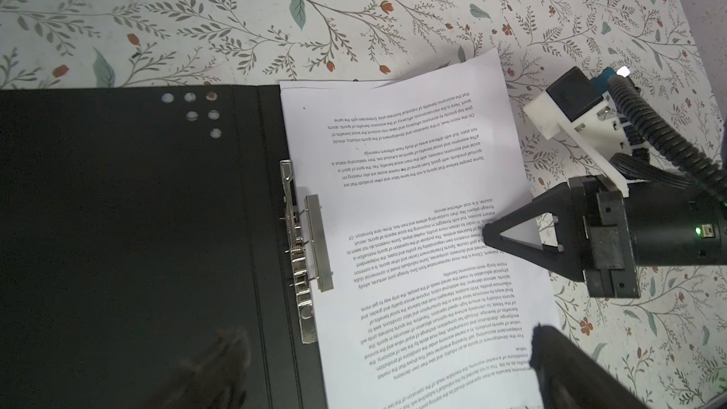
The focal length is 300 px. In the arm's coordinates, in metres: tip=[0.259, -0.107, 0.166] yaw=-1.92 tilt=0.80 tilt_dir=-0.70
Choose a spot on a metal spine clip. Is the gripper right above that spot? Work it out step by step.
Metal spine clip: at (303, 250)
Spot straight below the gripper: (325, 296)
Error right in the image ≈ -0.020 m
Error up in the image ≈ 0.033 m
Image right, in the arm's axes = (cos(yaw), sin(yaw)) = (cos(-1.92), sin(-1.92)) = (-0.342, -0.940)
Image up, in the arm's axes = (-sin(yaw), cos(yaw)) = (0.940, -0.342)
Move = error right * image right + error up * image up = -0.020 * (-0.342, -0.940) + 0.033 * (0.940, -0.342) = (0.038, 0.008) m
Goal = tip + move = (0.259, -0.107) + (0.038, 0.008) = (0.297, -0.099) m
Length of the move = sqrt(0.038^2 + 0.008^2) = 0.039 m
Lined up (within 0.02 m)? 0.039 >= 0.02, so no
